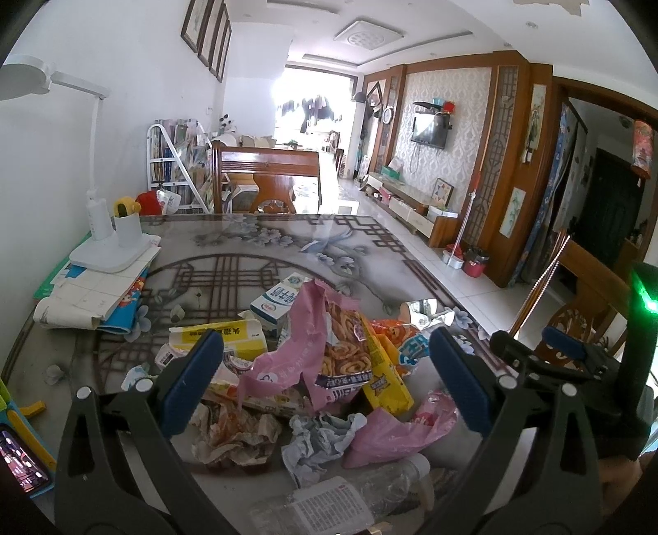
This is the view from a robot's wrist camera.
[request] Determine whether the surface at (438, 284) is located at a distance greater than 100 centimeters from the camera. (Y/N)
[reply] N
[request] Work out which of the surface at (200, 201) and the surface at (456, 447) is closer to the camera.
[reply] The surface at (456, 447), it seems.
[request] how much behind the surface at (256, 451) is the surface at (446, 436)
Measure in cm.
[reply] Estimated 3.5 centimeters.
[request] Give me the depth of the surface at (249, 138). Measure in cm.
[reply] Approximately 277.2 centimeters.
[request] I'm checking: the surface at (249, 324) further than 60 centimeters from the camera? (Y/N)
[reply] N
